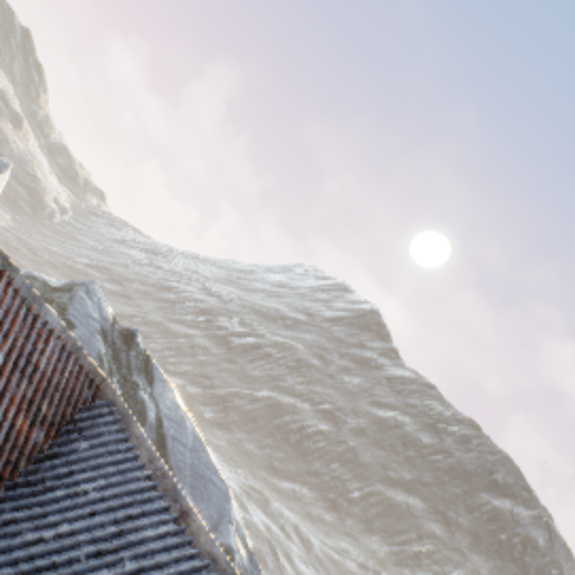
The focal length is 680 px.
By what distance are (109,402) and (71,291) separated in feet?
58.2

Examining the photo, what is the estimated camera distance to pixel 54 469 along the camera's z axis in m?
8.77

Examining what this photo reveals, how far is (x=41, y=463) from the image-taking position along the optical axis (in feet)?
28.8

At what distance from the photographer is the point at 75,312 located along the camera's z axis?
2536 centimetres

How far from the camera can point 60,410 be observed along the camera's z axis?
30.7 feet

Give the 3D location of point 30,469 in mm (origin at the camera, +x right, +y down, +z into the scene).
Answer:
(-3419, 2424, 8579)

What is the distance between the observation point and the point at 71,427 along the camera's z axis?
946 centimetres

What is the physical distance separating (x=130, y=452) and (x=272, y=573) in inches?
1663

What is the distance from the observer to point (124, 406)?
33.3 ft

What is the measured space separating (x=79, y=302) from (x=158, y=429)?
5.82 m

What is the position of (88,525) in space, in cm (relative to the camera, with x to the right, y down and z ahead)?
(-248, 291, 812)

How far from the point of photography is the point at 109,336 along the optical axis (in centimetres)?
2661

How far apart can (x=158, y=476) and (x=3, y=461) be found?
6.93ft

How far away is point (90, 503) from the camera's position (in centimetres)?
845

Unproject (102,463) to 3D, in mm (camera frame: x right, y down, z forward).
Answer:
(-2574, 2415, 9095)

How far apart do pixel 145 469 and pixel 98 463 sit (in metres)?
0.66

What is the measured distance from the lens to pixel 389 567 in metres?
83.4
